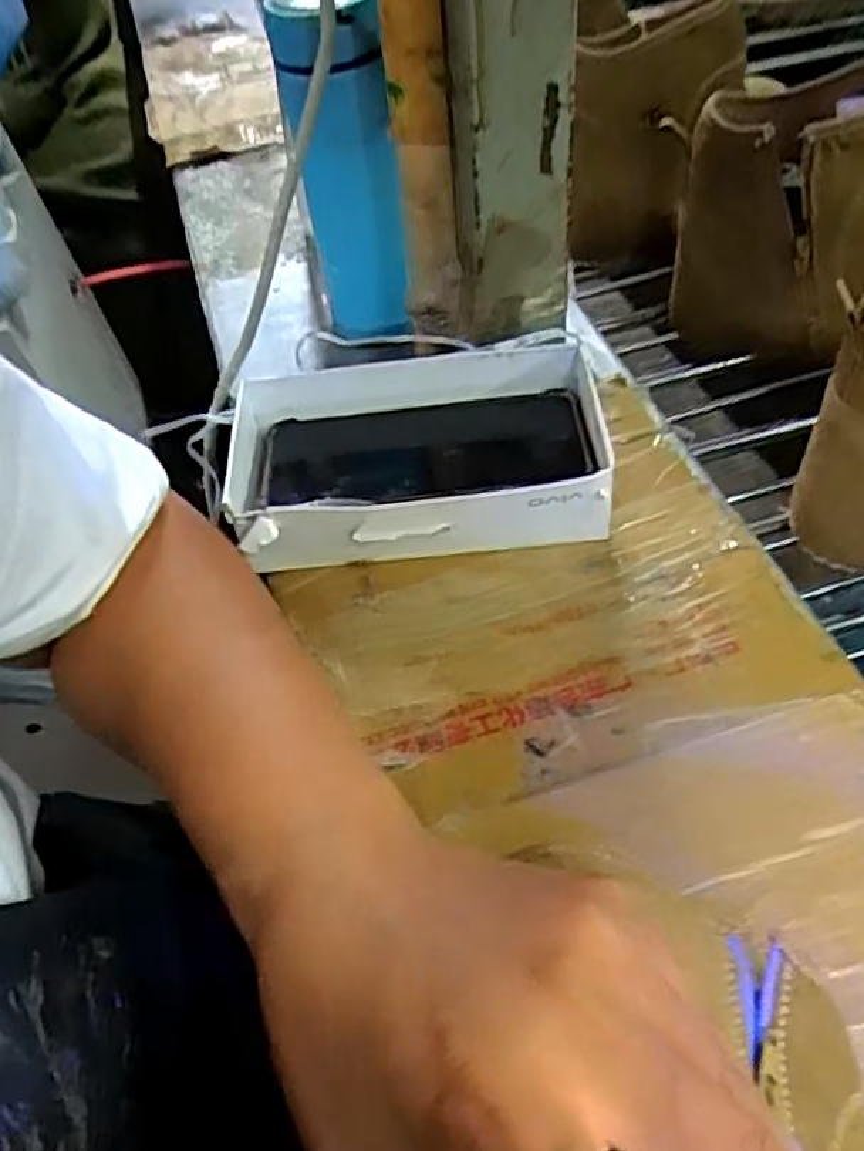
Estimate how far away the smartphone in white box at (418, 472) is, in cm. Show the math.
Opposite edges: (223, 487), (613, 447)
True size ≈ 20.1 cm
Size in the image = √((613 − 223)² + (487 − 447)²) = 392 px
Focal length ≈ 870 px
Depth = focal length × true size ÷ size in the image = 870 × 20.1 ÷ 392 = 44.6 cm
